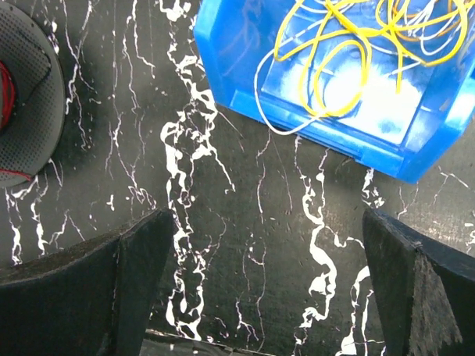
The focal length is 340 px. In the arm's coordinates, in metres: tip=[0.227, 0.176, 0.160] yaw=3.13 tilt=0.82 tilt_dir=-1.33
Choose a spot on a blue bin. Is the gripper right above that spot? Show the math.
Blue bin: at (403, 125)
Spot straight below the gripper: (316, 181)
Offset right in the picture ≈ 0.069 m
Offset up in the picture ≈ 0.047 m
Picture right, in the arm's axes = (cos(yaw), sin(yaw)) = (cos(3.13), sin(3.13)) = (-1.000, 0.012)
Picture up, in the arm's axes = (-sin(yaw), cos(yaw)) = (-0.012, -1.000)
Move = offset right * picture right + offset up * picture up = 0.069 * (-1.000, 0.012) + 0.047 * (-0.012, -1.000) = (-0.070, -0.046) m
New position = tip + move = (0.227, 0.176) + (-0.070, -0.046) = (0.157, 0.130) m
Length of the move = sqrt((-0.070)^2 + (-0.046)^2) = 0.084 m
Lined up (within 0.02 m)? 0.084 >= 0.02, so no
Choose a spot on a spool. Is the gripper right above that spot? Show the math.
Spool: at (5, 140)
Spot straight below the gripper: (316, 181)
Offset right in the picture ≈ -0.336 m
Offset up in the picture ≈ 0.037 m
Picture right, in the arm's axes = (cos(yaw), sin(yaw)) = (cos(3.13), sin(3.13)) = (-1.000, 0.012)
Picture up, in the arm's axes = (-sin(yaw), cos(yaw)) = (-0.012, -1.000)
Move = offset right * picture right + offset up * picture up = -0.336 * (-1.000, 0.012) + 0.037 * (-0.012, -1.000) = (0.336, -0.041) m
New position = tip + move = (0.227, 0.176) + (0.336, -0.041) = (0.563, 0.135) m
Length of the move = sqrt(0.336^2 + (-0.041)^2) = 0.338 m
Lined up (within 0.02 m)? 0.338 >= 0.02, so no
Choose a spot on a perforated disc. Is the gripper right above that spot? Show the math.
Perforated disc: at (28, 138)
Spot straight below the gripper: (316, 181)
Offset right in the picture ≈ -0.304 m
Offset up in the picture ≈ 0.039 m
Picture right, in the arm's axes = (cos(yaw), sin(yaw)) = (cos(3.13), sin(3.13)) = (-1.000, 0.012)
Picture up, in the arm's axes = (-sin(yaw), cos(yaw)) = (-0.012, -1.000)
Move = offset right * picture right + offset up * picture up = -0.304 * (-1.000, 0.012) + 0.039 * (-0.012, -1.000) = (0.304, -0.043) m
New position = tip + move = (0.227, 0.176) + (0.304, -0.043) = (0.531, 0.133) m
Length of the move = sqrt(0.304^2 + (-0.043)^2) = 0.307 m
Lined up (within 0.02 m)? 0.307 >= 0.02, so no
